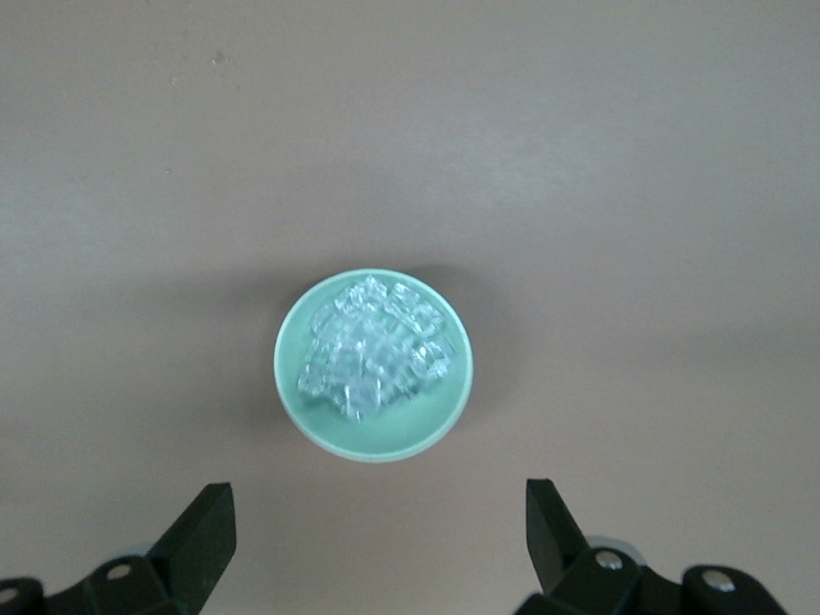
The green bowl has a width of 13.3 cm.
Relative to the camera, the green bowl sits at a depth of 36.0 cm.
